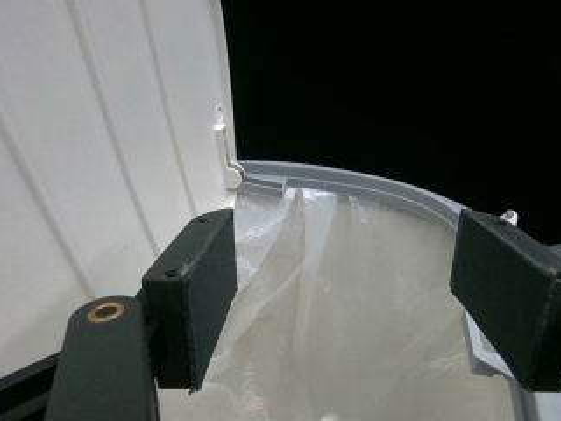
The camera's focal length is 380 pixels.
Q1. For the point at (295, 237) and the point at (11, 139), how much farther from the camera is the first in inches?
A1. 5.2

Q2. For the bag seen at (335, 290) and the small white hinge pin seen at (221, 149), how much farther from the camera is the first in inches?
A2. 1.4

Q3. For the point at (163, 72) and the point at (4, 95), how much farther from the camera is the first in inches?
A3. 2.2

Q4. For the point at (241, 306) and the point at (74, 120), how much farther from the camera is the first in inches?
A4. 5.1

